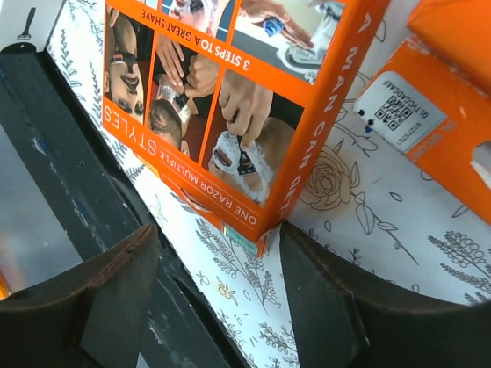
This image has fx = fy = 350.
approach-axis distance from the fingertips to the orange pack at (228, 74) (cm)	1.6
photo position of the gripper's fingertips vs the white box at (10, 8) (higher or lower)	lower
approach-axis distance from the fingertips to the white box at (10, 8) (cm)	10.3
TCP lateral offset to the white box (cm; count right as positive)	-10.9
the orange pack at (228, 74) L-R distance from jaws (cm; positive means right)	0.3
